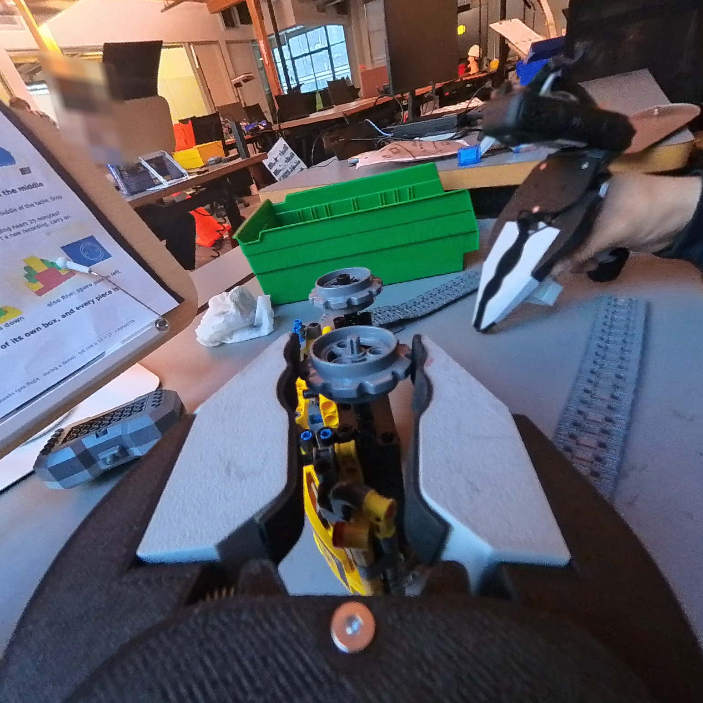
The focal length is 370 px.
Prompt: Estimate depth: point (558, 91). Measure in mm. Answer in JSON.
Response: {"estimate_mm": 270}

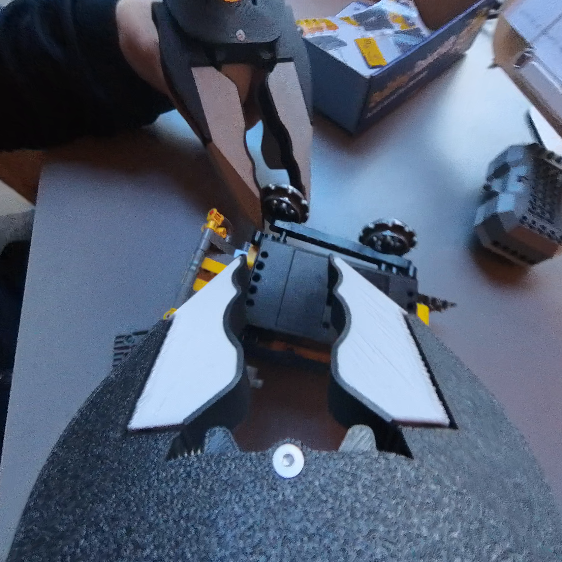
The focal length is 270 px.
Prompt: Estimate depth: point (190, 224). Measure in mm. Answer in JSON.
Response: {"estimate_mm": 250}

